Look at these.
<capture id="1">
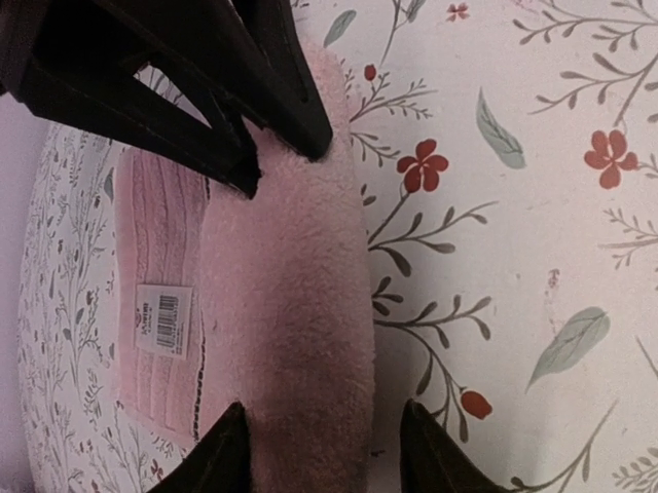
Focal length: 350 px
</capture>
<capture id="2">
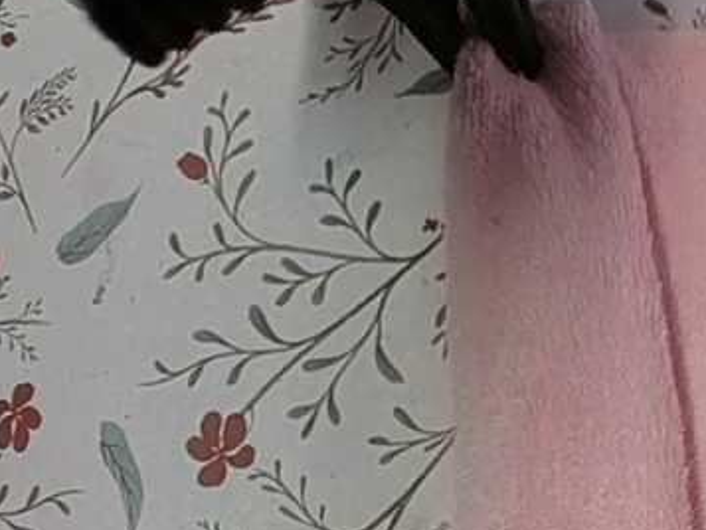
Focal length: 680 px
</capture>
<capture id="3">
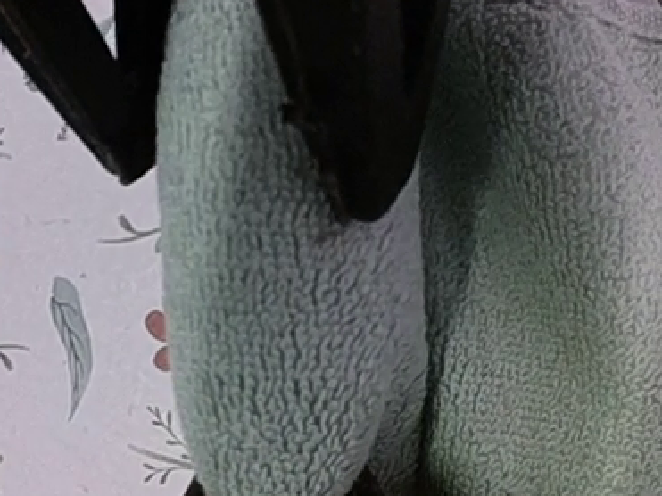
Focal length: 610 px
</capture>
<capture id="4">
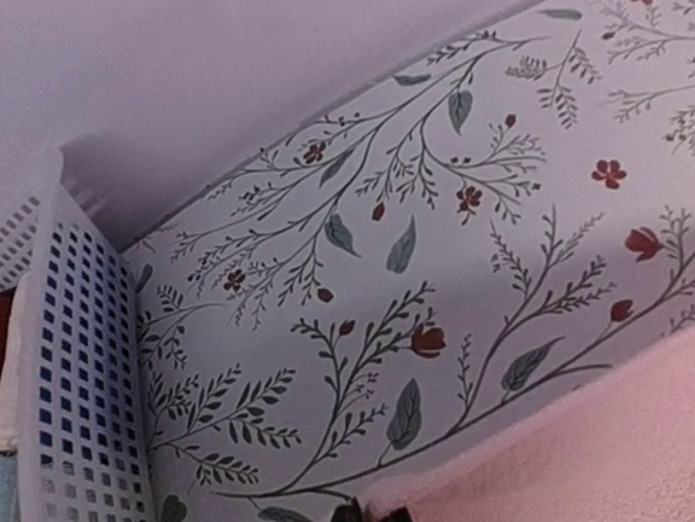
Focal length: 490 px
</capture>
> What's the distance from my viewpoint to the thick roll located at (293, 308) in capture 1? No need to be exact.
3 inches
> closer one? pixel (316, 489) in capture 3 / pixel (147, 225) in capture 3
Pixel (316, 489) in capture 3
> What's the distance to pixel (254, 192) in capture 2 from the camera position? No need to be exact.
7 inches
